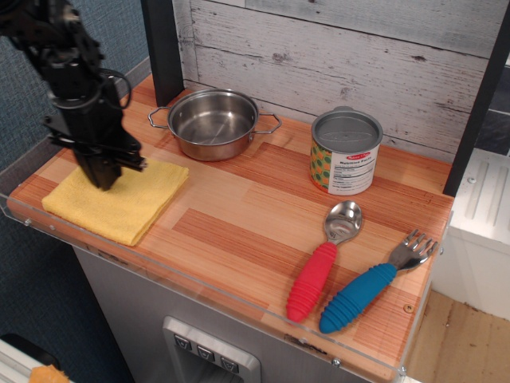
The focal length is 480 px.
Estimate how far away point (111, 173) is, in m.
0.455
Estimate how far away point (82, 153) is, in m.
0.447
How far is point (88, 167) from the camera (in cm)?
46.1
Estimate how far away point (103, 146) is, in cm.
44.0
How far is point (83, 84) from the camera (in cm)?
38.6
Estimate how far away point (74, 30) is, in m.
0.348
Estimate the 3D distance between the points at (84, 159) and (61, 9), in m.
0.153
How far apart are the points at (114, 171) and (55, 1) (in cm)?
18.3
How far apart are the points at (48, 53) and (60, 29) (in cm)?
5.4
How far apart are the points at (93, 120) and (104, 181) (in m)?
0.075
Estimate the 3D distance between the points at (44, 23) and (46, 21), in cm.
0.2
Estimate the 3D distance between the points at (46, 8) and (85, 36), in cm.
5.4
